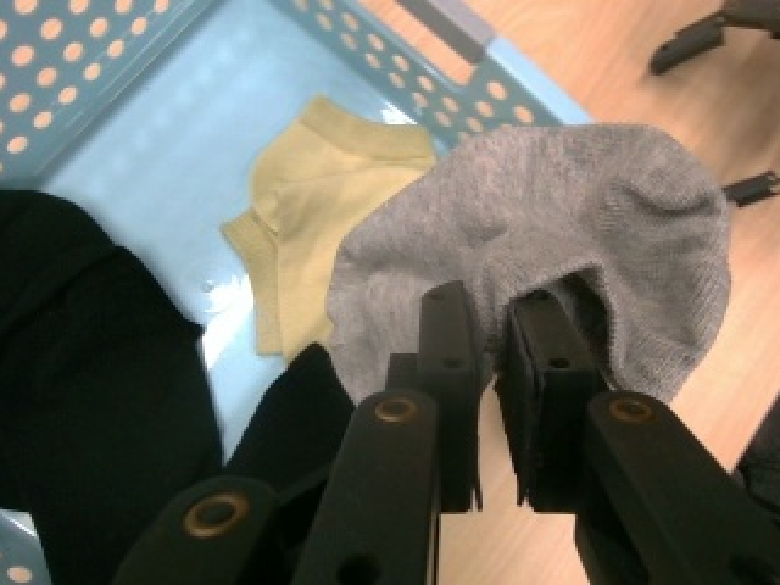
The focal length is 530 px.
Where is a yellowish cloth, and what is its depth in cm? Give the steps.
Location: (342, 162)
Edges: (256, 310), (369, 122)
Apparent size = sqrt((369 - 256)**2 + (310 - 122)**2) = 219 px
True size ~ 11.0 cm
Depth = focal length * true size / apparent size = 530 * 11.0 / 219 = 26.6 cm
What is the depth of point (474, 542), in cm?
27.1
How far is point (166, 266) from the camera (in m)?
0.250
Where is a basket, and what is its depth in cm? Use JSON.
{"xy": [108, 103], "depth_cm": 25.0}
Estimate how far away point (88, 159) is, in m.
0.247
